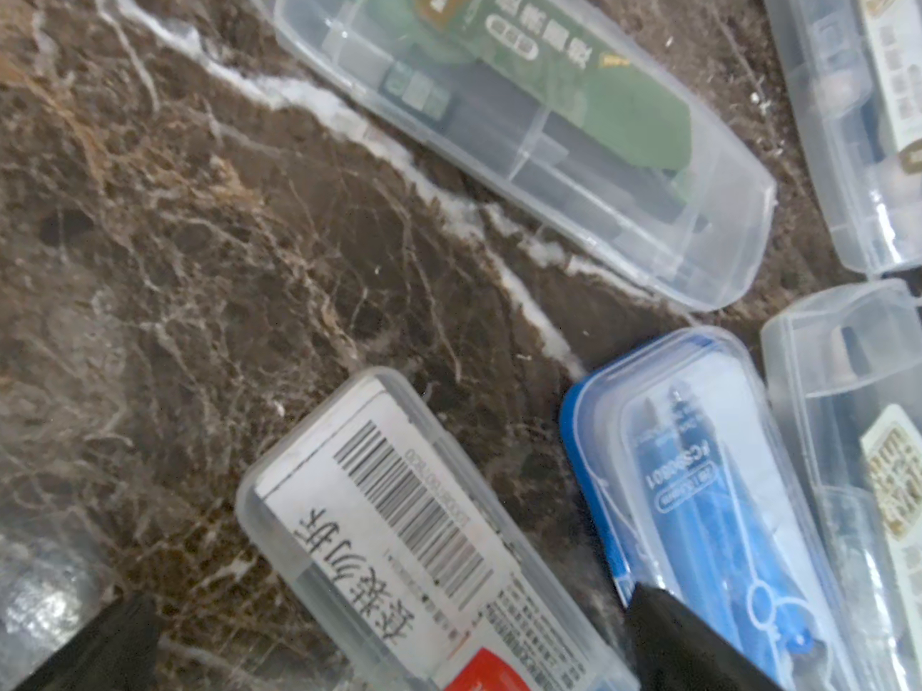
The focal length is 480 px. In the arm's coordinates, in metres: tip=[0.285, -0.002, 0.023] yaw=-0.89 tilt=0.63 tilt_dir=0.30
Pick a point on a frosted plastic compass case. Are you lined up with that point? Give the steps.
Frosted plastic compass case: pixel (450, 39)
Where the gripper would land if lowered vertically: (391, 617)
Offset right in the picture ≈ 0.012 m
Offset up in the picture ≈ 0.113 m
Picture right, in the arm's axes = (cos(yaw), sin(yaw)) = (cos(-0.89), sin(-0.89)) = (0.629, -0.777)
Picture up, in the arm's axes = (-sin(yaw), cos(yaw)) = (0.777, 0.629)
Move = offset right * picture right + offset up * picture up = 0.012 * (0.629, -0.777) + 0.113 * (0.777, 0.629) = (0.095, 0.062) m
Target = tip + move = (0.285, -0.002) + (0.095, 0.062) = (0.380, 0.060) m
Length of the move = sqrt(0.095^2 + 0.062^2) = 0.113 m
Lined up (within 0.02 m)? 0.113 >= 0.02, so no
